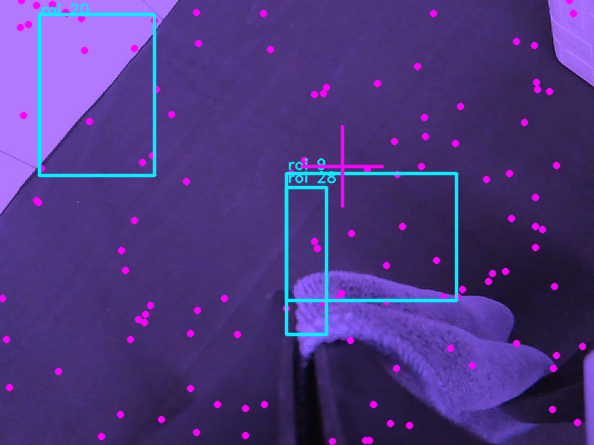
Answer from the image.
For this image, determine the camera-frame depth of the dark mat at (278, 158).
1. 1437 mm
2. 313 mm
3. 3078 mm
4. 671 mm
4. 671 mm
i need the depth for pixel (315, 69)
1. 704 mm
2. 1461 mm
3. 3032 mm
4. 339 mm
1. 704 mm
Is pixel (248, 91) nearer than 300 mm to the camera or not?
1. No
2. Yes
1. No
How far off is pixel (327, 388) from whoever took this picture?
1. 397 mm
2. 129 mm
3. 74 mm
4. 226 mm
3. 74 mm
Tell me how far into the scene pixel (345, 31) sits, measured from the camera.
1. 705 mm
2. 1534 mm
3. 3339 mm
1. 705 mm
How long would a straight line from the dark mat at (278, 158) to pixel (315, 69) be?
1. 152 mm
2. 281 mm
1. 152 mm
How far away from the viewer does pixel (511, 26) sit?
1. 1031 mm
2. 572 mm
2. 572 mm
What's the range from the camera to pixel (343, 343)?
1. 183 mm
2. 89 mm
2. 89 mm
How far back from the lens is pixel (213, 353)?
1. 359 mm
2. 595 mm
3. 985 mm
2. 595 mm
